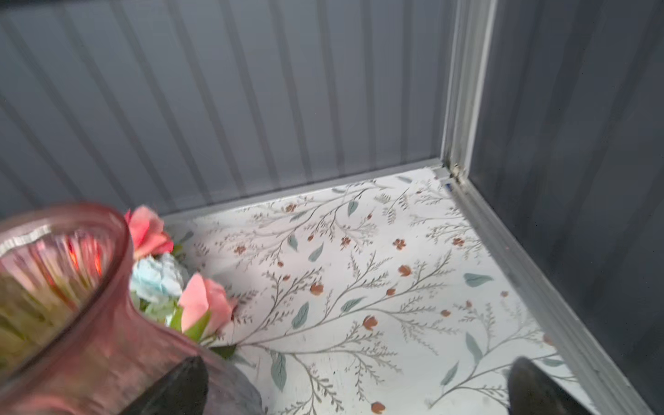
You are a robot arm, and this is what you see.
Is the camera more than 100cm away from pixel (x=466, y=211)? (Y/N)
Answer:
N.
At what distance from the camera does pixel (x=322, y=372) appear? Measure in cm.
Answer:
30.0cm.
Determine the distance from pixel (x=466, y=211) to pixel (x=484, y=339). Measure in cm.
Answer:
18.3cm.
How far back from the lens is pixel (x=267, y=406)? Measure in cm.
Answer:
28.7cm.
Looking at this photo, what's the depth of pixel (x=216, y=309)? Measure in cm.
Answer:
33.2cm.
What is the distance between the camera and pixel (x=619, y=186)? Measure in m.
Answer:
0.252m.
